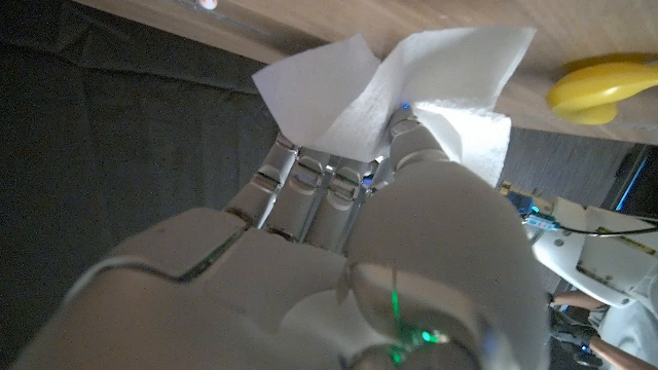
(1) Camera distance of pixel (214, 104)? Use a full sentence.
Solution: The distance between the lens and pixel (214, 104) is 0.560 metres.
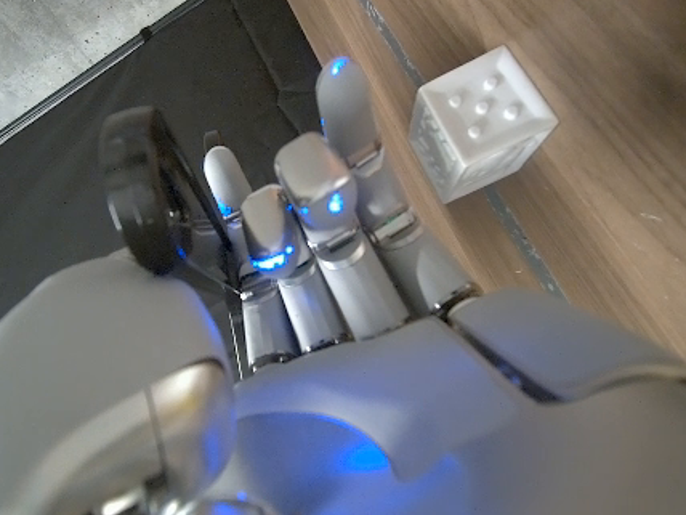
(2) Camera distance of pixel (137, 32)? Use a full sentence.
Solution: The distance between the lens and pixel (137, 32) is 0.860 metres.
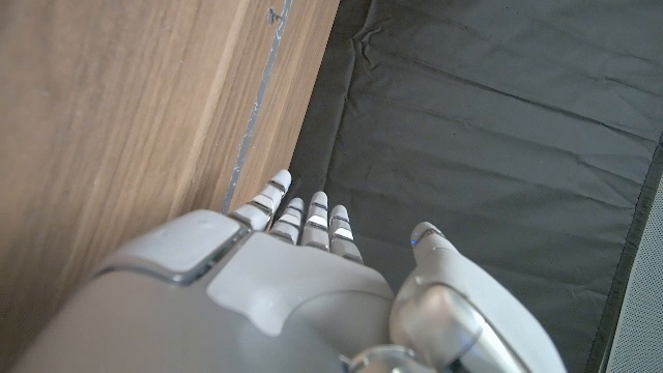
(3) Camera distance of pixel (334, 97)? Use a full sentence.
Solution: The distance between the lens and pixel (334, 97) is 0.524 metres.
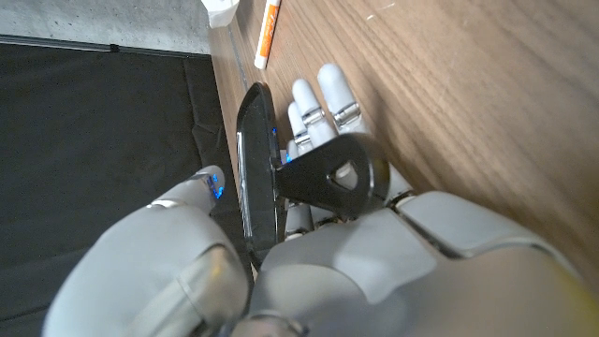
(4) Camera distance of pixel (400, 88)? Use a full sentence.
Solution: The distance between the lens and pixel (400, 88) is 0.138 metres.
